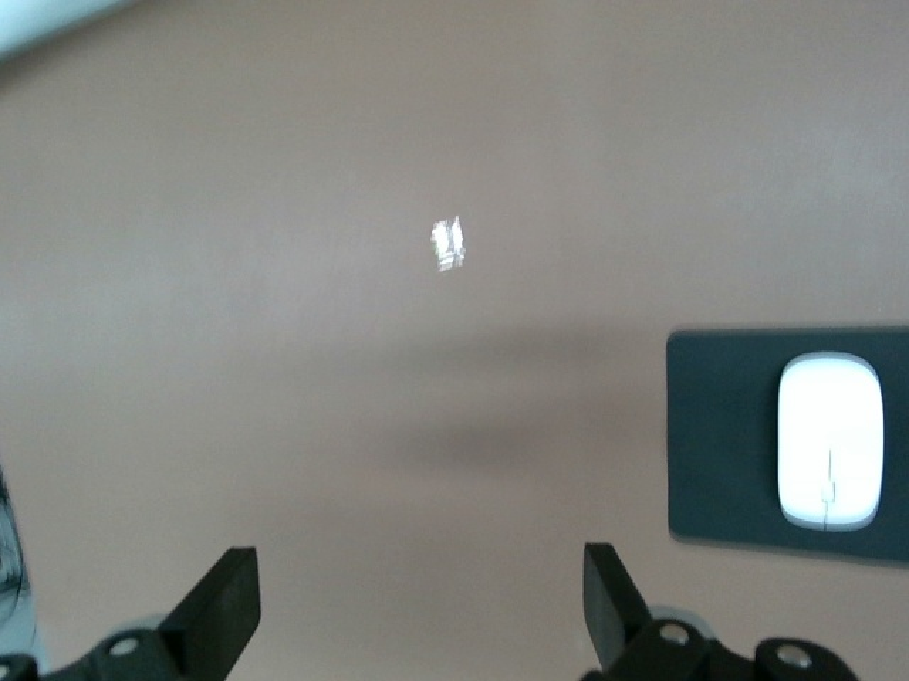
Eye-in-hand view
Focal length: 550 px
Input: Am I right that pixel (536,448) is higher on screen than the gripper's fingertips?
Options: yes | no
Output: yes
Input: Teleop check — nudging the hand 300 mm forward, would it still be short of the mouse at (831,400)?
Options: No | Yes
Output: No
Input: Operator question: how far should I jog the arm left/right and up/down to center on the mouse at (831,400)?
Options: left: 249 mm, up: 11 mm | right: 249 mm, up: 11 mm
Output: right: 249 mm, up: 11 mm
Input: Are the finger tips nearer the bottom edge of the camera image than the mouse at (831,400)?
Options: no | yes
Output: yes
